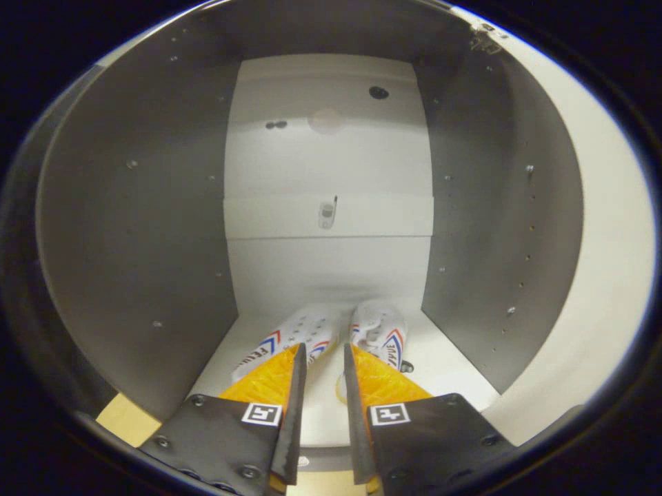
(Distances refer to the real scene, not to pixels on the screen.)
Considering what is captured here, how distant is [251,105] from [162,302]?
359 millimetres

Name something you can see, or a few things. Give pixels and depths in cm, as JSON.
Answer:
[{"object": "white back panel", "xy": [328, 173], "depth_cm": 32.2}, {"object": "open shoe cabinet", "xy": [450, 372], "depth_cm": 20.7}]

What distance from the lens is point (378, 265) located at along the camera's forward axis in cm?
35.5

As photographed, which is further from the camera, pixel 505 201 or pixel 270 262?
pixel 270 262

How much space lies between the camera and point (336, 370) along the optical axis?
237 millimetres

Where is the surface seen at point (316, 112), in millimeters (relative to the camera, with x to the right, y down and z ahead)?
(-24, -251, 302)

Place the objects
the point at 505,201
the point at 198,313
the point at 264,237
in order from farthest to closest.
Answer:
the point at 264,237
the point at 198,313
the point at 505,201

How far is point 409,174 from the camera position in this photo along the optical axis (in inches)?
12.87

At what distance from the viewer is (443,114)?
0.254m

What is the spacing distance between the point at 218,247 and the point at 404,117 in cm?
38.6

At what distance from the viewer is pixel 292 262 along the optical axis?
1.141 ft

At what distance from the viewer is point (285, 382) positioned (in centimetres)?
8.9

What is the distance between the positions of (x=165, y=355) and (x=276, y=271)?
22.4 cm

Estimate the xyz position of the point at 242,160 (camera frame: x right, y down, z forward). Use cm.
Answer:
(-13.8, -15.8, 31.0)

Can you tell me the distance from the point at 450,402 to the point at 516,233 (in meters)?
0.191

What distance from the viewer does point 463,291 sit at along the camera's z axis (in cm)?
25.7

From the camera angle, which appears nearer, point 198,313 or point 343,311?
point 198,313

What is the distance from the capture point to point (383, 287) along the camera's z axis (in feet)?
1.195
